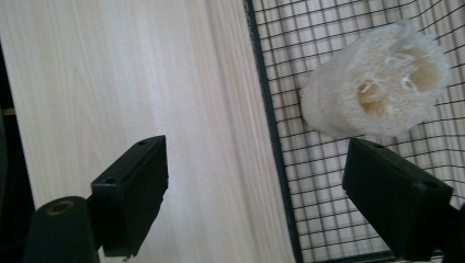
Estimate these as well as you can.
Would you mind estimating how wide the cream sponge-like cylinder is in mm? 60 millimeters
